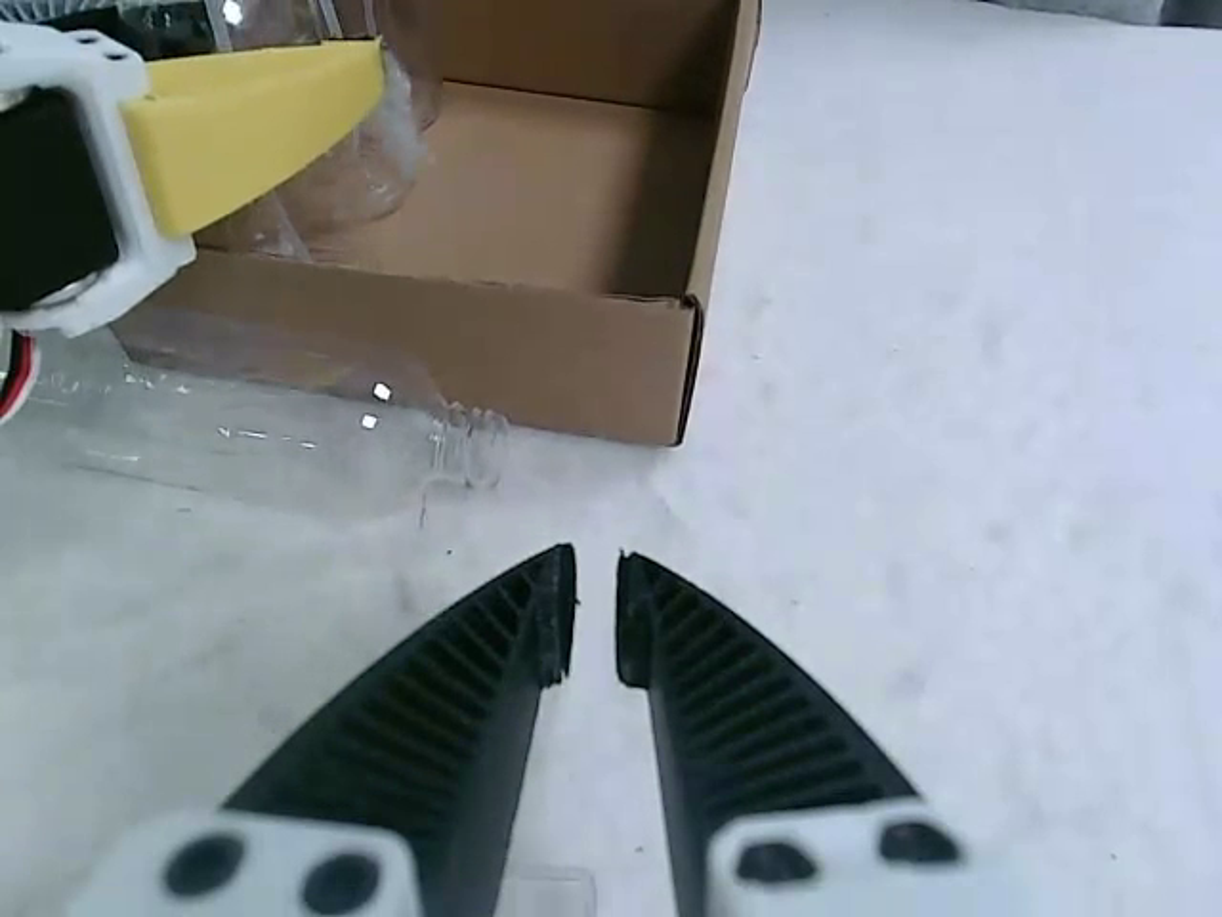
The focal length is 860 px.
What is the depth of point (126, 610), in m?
0.196
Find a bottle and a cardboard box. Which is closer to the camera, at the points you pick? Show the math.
Bottle: at (354, 447), depth ≈ 22.3 cm
Cardboard box: at (541, 268), depth ≈ 26.1 cm
Depths: 22.3 < 26.1
Closer to the camera: bottle
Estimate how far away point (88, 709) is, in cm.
18.3
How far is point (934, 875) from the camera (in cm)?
7.0
